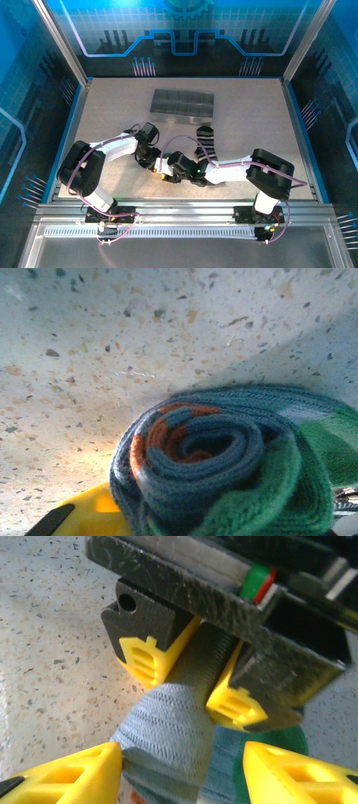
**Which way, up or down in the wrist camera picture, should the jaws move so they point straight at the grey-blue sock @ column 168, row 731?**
Go up to aim at the grey-blue sock @ column 168, row 731.

